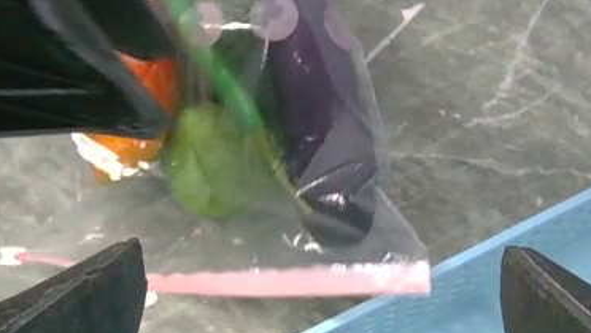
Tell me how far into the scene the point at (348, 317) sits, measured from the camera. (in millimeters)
about 347 mm
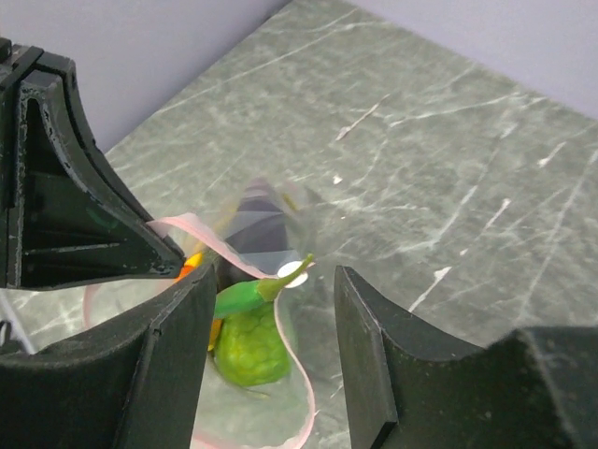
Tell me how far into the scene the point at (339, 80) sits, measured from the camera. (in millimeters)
about 616 mm
